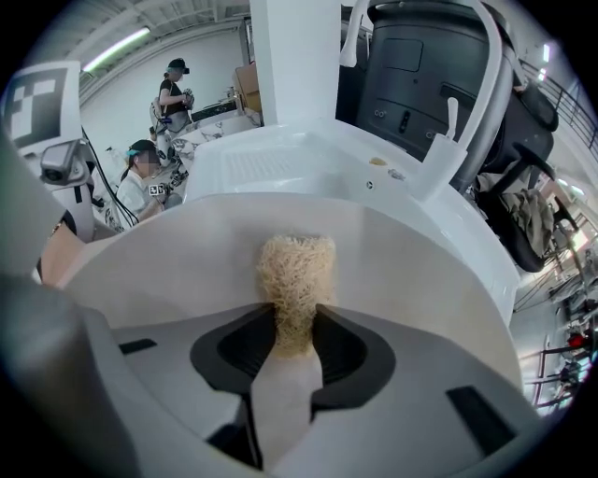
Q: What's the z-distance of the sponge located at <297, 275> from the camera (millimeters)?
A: 89
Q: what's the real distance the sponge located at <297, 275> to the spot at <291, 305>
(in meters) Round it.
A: 0.02
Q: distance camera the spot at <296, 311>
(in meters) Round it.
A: 0.09
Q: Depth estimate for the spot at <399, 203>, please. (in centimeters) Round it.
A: 23
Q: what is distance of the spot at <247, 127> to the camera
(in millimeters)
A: 596
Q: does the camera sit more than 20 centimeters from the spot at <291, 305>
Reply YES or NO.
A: NO
